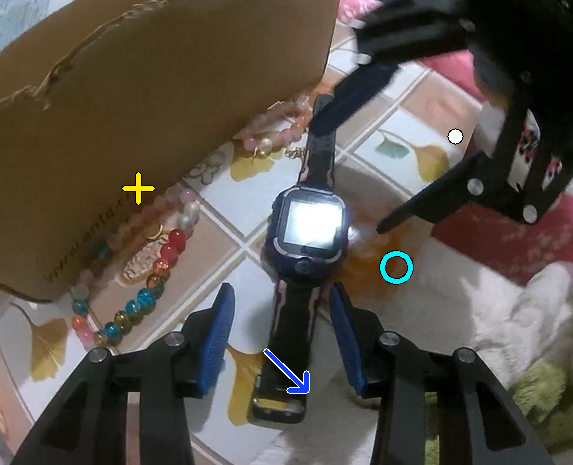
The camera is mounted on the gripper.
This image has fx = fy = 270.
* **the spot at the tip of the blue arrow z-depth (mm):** 111
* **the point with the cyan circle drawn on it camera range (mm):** 145
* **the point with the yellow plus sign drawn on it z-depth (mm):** 137
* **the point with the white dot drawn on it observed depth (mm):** 208
